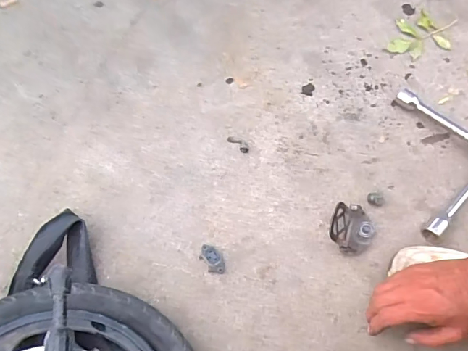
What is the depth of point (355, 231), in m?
0.581
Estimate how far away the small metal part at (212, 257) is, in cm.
60.2
